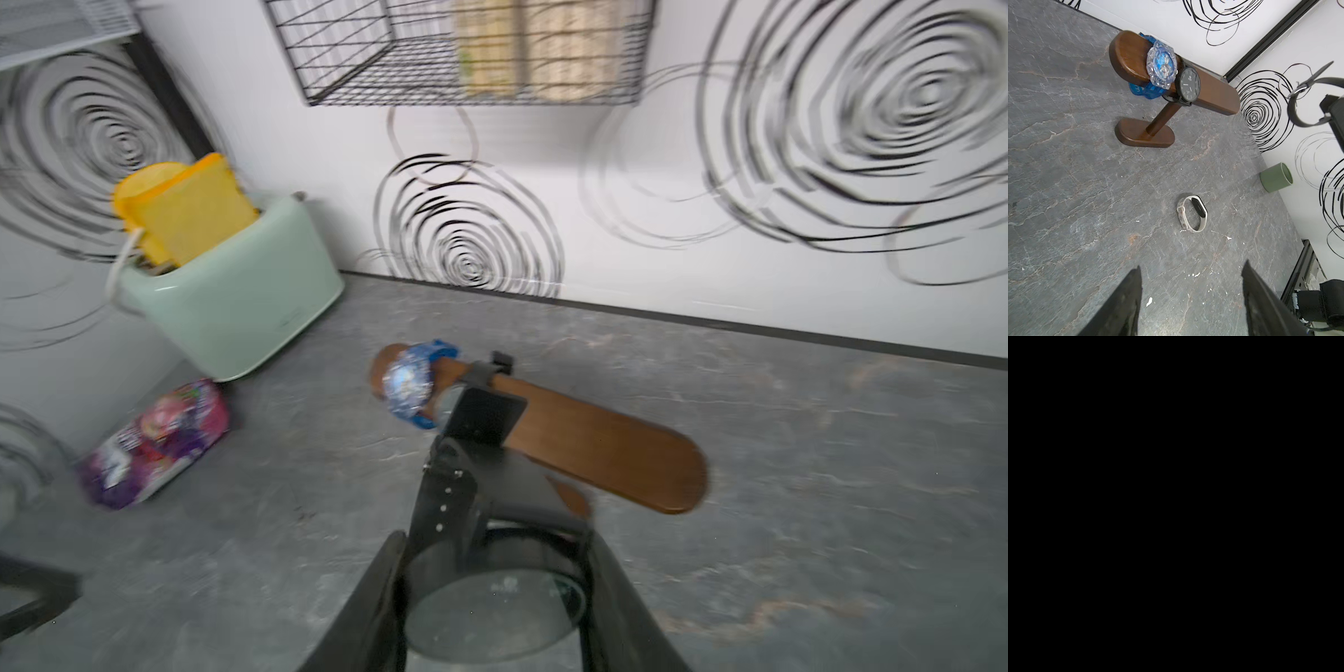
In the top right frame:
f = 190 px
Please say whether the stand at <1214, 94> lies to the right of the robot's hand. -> Yes.
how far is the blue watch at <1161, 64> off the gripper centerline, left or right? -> Looks like 1.3 inches to the left.
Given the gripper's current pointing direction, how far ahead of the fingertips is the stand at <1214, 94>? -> Approx. 10.1 inches.
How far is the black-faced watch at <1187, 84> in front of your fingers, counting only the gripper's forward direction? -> It's 8.1 inches.
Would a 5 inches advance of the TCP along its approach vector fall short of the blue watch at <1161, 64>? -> Yes.
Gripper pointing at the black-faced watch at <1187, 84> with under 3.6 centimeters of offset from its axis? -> No.
